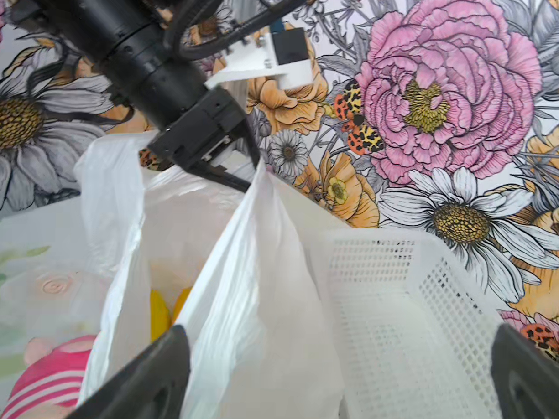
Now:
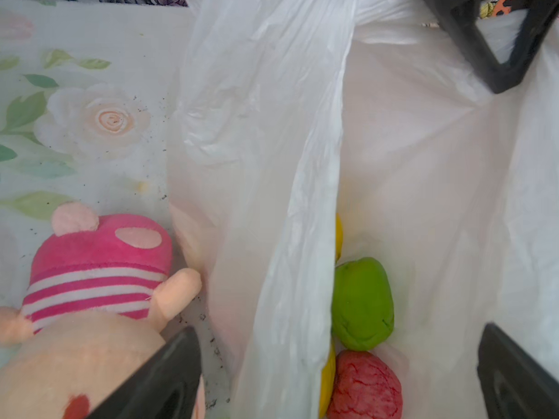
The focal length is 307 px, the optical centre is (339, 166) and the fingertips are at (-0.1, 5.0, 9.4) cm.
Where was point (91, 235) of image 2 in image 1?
[44, 359]
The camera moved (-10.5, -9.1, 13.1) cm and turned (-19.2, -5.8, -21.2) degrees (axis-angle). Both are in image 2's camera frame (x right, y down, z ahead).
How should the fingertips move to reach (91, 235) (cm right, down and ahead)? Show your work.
In image 1: (44, 359)
Lens distortion: small, but non-square pixels can throw off triangulation
Depth by eye: about 22.3 cm
Right of the camera: about -18.0 cm
Down from the camera: about 4.6 cm
Offset = (right, down, depth) - fingertips = (-18.0, 4.6, 22.3) - (-0.1, 5.0, 9.4) = (-17.9, -0.4, 12.9) cm
Would the fingertips close on that exact spot? no
